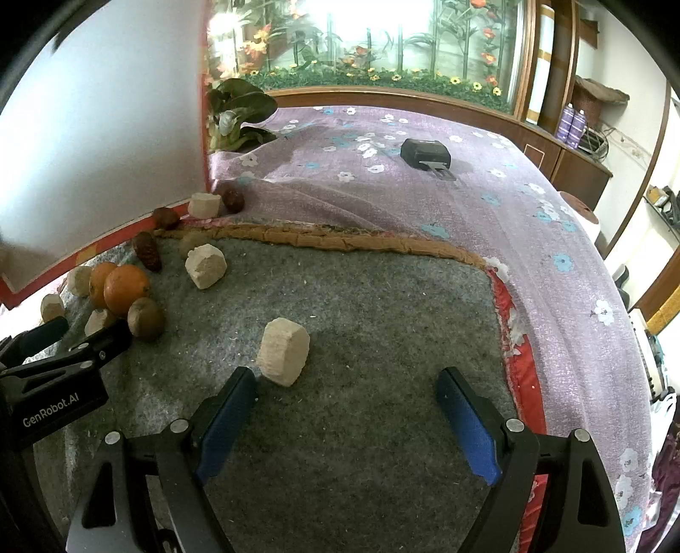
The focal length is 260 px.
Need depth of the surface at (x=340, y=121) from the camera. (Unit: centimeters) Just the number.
38.1

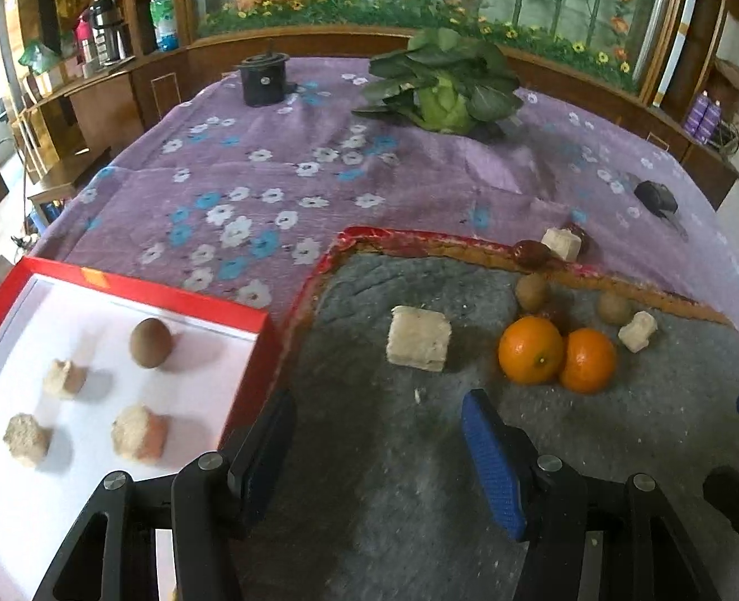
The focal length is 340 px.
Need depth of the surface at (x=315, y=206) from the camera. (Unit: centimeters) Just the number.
24.3

